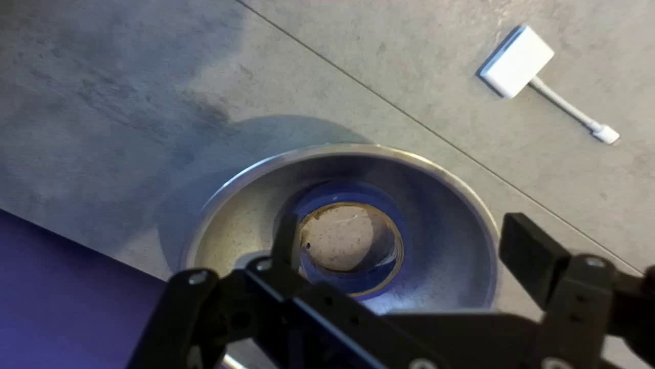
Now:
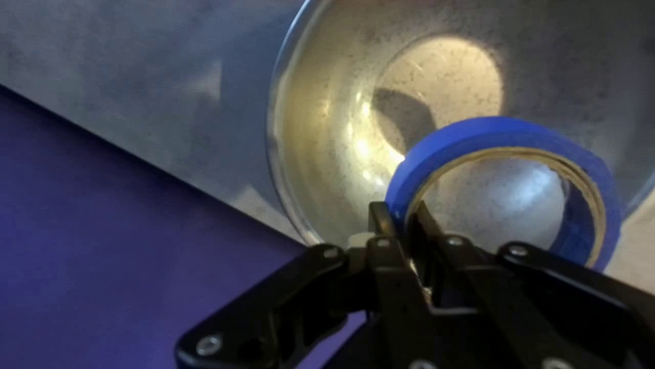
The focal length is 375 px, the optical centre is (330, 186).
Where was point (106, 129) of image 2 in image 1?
[105, 249]
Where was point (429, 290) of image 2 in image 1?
on the gripper
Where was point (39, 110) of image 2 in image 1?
[48, 234]
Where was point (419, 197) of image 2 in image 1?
moved
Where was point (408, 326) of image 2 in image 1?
on the gripper
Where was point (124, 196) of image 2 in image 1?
[120, 305]
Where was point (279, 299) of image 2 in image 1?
on the gripper
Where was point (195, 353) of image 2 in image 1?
on the gripper
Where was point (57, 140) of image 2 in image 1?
[63, 260]
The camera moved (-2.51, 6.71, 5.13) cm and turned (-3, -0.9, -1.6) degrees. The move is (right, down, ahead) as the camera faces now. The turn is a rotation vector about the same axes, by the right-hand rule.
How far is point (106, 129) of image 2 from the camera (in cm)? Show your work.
Same point in image 1: (105, 249)
Lens distortion: small
Corrected for the turn = (105, 249) rotated by (3, 0.9, 1.6) degrees = (113, 222)
Shift in y = 222 - 129 = 93 px
Pixels from centre = 222 - 186 = 36 px
Depth = (focal length * move down - pixels from centre * move ahead) / shift = (375 * 6.71 - 36 * 5.13) / 93 = (2516.25 - 184.68) / 93 = 2331.57 / 93 = 25.1 cm
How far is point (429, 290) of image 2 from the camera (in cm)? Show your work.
Same point in image 1: it moves with the camera, so can't triangulate
Depth by eye ~ 13.7 cm
